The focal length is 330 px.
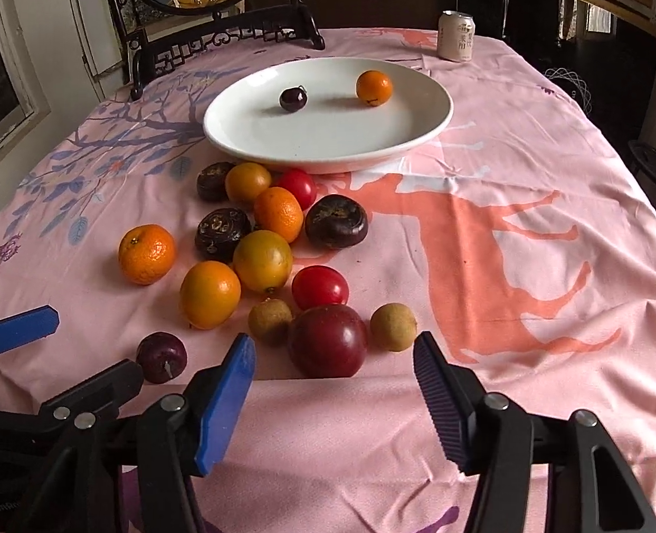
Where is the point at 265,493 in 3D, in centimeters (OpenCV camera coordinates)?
(-2.9, 10.1, 11.7)

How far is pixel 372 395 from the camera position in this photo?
0.492ft

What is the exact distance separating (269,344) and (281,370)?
1.6 cm

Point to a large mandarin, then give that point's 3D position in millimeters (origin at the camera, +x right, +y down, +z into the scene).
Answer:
(147,254), at (-120, -7, 193)

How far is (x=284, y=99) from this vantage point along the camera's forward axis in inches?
12.47

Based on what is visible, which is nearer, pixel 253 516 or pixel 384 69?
pixel 253 516

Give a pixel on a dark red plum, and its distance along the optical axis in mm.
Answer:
[327,341], 144 mm

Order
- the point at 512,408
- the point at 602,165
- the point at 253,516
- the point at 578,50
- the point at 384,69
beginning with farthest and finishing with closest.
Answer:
the point at 578,50 → the point at 384,69 → the point at 602,165 → the point at 253,516 → the point at 512,408

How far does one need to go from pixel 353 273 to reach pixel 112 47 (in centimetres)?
171.1

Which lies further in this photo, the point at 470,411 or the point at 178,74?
the point at 178,74

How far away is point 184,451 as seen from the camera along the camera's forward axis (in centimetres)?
6.3

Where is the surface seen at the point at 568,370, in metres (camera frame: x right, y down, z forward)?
(0.137, 0.061, 0.142)

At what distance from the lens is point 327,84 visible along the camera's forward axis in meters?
0.365

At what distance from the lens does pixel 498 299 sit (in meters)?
0.180

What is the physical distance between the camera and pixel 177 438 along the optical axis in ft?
0.213

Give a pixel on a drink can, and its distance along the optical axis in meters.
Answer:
[456,35], 0.410 meters

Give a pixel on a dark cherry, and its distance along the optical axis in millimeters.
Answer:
(293, 100), 315 millimeters

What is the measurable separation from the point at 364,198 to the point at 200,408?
0.201 meters

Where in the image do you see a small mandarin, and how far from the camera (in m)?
(374, 88), 0.301 m

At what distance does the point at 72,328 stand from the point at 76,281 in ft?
0.163

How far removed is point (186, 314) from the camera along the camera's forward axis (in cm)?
17.4

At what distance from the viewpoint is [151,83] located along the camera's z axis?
0.520 m

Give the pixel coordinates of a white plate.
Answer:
(408, 134)
